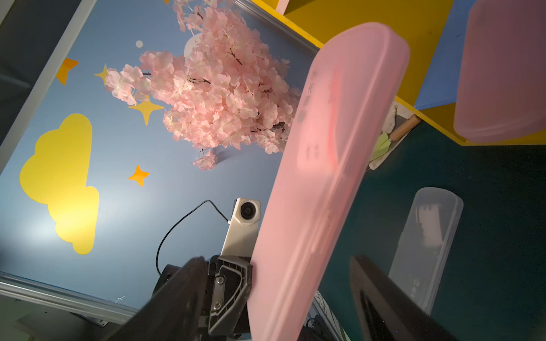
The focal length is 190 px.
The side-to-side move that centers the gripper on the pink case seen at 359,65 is 41 mm to the right.
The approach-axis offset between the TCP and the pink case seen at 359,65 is 53 mm.
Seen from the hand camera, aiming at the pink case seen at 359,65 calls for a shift up.
